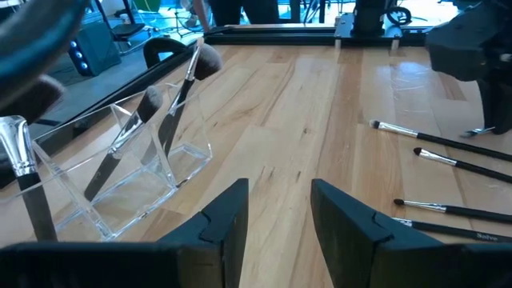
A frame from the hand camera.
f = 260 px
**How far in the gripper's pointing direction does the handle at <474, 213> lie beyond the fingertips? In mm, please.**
74

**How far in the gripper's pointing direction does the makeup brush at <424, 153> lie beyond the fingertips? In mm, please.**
147

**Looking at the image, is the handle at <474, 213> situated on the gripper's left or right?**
right

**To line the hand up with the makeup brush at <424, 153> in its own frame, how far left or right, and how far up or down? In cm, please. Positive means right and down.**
[15.8, 4.0]

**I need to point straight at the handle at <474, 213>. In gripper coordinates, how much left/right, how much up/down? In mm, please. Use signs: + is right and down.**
[158, 62]

